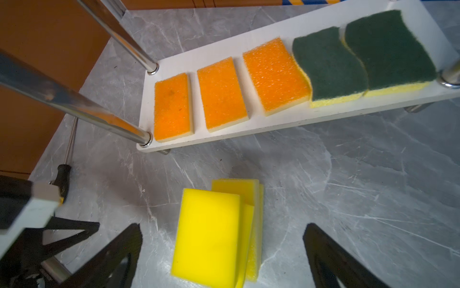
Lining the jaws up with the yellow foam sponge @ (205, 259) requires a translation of 22 mm left and 91 mm down.
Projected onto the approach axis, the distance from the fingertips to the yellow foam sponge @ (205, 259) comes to 37 mm.
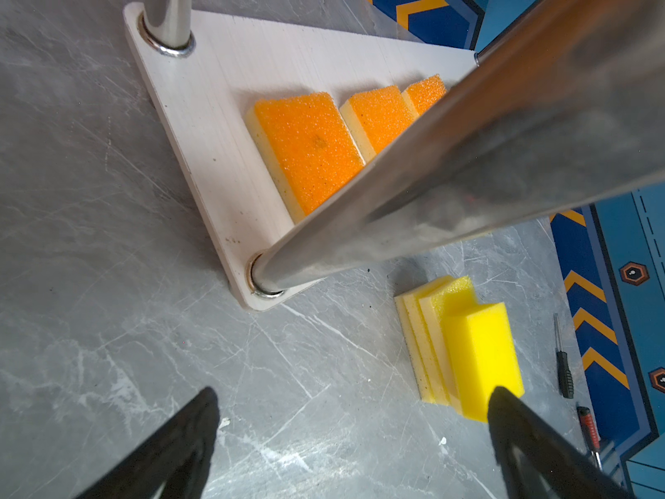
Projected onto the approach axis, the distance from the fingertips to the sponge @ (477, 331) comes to 136 mm.
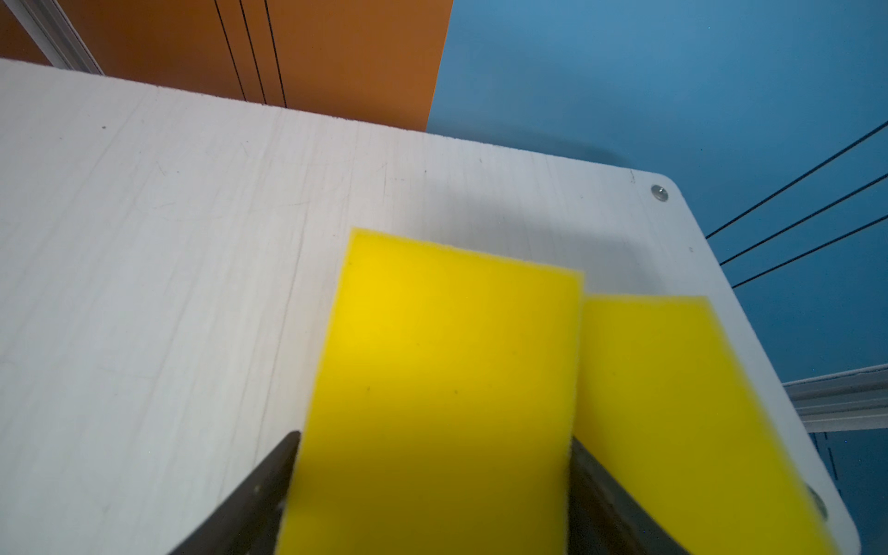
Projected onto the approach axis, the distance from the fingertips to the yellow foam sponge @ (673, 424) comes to 7 mm.
